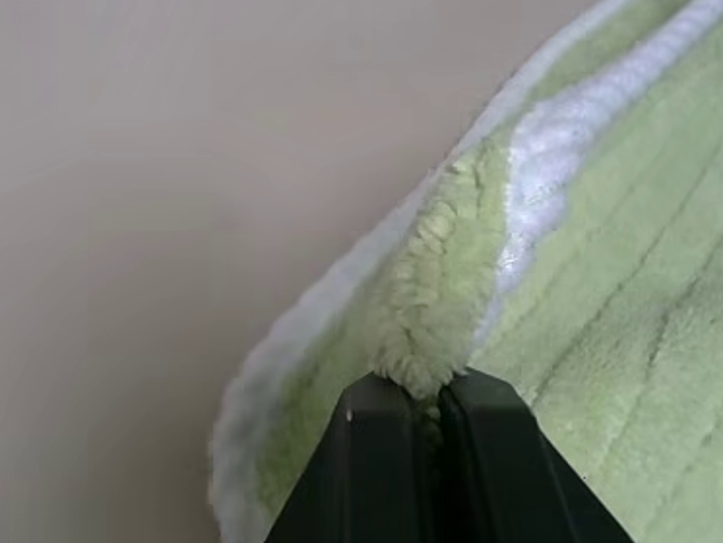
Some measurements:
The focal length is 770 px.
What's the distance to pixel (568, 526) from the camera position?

about 0.065 m

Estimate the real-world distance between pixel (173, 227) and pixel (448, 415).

about 0.115 m

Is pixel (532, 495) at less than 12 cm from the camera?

yes

